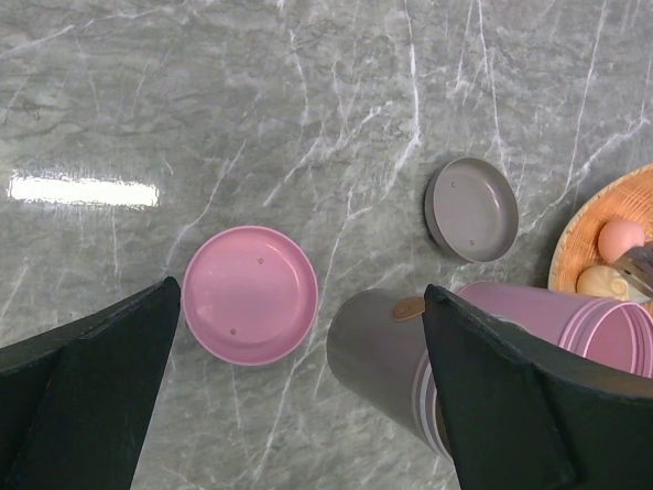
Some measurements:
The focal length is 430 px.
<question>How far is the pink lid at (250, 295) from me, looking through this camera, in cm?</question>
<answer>36.6cm</answer>
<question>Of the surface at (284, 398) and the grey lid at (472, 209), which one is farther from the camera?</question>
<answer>the grey lid at (472, 209)</answer>
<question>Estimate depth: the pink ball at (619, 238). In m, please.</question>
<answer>0.537m</answer>
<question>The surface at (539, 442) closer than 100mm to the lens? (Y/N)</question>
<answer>Y</answer>
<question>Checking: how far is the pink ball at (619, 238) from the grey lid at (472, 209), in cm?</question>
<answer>22.1cm</answer>
